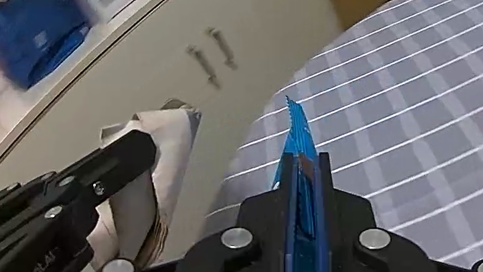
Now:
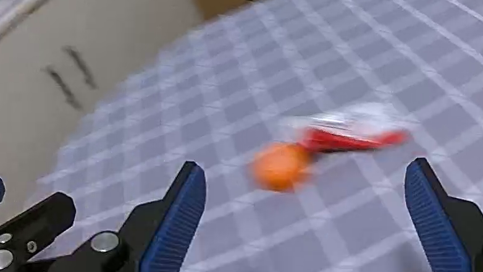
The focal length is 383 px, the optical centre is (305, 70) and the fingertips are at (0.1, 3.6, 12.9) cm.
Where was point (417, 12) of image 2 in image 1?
out of view
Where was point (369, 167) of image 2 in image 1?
out of view
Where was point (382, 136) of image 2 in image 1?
out of view
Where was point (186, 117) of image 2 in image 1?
[401, 78]
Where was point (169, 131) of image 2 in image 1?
[388, 90]
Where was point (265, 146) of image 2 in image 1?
out of view
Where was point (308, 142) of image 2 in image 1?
out of view
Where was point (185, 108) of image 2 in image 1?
[396, 71]
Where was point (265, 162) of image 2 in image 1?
out of view
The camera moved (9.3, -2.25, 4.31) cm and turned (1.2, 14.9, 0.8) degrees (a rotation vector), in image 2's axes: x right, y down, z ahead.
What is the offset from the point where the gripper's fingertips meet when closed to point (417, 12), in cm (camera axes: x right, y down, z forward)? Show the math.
Match in image 1: out of view, so can't triangulate
Estimated depth ≈ 32.4 cm
Right of the camera ≈ 9.9 cm
Down from the camera ≈ -5.1 cm
Offset = (right, down, depth) − fingertips = (9.9, -5.1, 32.4) − (0.1, 3.6, 12.9) = (9.8, -8.7, 19.5) cm
Would closing now pinch that exact spot? no
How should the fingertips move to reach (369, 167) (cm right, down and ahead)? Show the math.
Match in image 1: out of view, so can't triangulate
Estimated depth ≈ 21.0 cm
Right of the camera ≈ 3.6 cm
Down from the camera ≈ 5.5 cm
Offset = (right, down, depth) − fingertips = (3.6, 5.5, 21.0) − (0.1, 3.6, 12.9) = (3.5, 1.9, 8.1) cm
Would closing now pinch that exact spot? no
